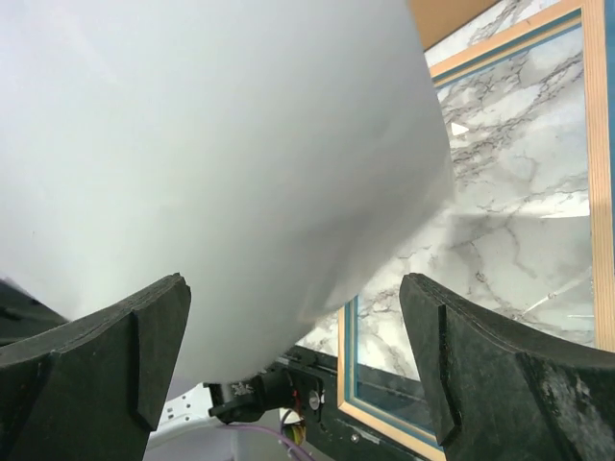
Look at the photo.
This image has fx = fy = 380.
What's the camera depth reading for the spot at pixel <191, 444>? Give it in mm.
852 millimeters
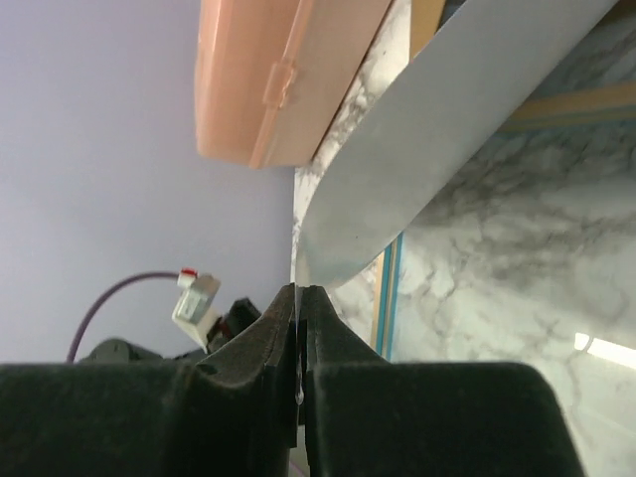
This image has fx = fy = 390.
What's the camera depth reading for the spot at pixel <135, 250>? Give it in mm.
805 millimeters
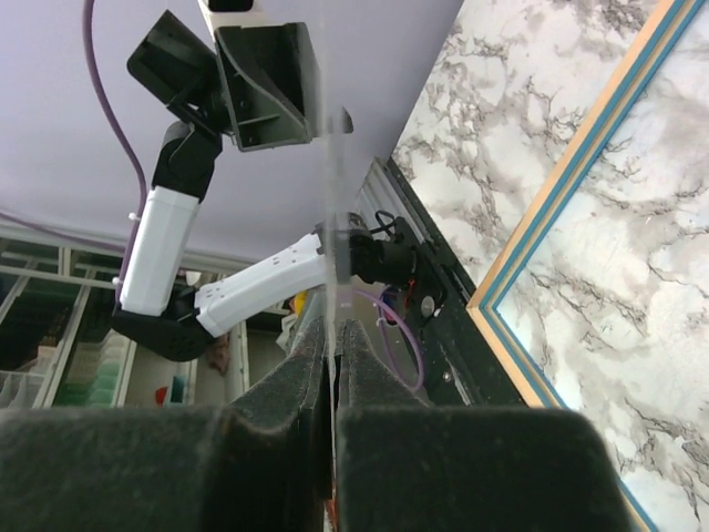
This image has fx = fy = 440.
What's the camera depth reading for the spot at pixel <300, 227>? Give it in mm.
912 millimeters
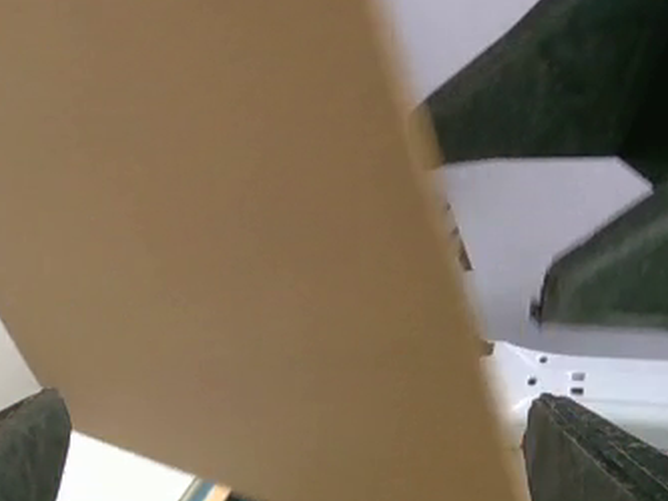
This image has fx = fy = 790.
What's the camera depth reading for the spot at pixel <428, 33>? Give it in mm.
768 millimeters
